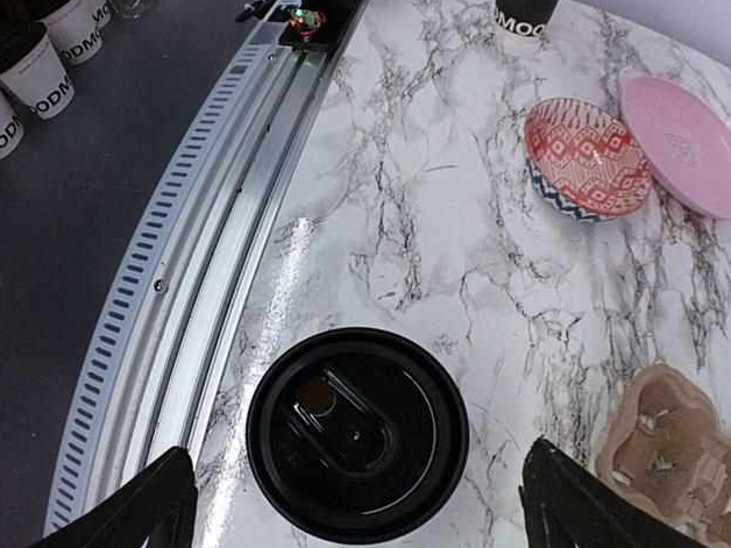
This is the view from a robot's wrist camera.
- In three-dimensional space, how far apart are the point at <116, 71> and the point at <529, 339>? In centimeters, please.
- approximately 55.6 cm
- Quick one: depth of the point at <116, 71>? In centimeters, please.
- approximately 40.7 cm
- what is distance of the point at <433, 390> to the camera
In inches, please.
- approximately 5.6 in
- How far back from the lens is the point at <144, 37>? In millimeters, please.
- approximately 434 mm
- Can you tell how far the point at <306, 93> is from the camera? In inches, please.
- approximately 14.6 in
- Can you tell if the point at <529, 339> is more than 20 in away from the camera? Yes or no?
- no
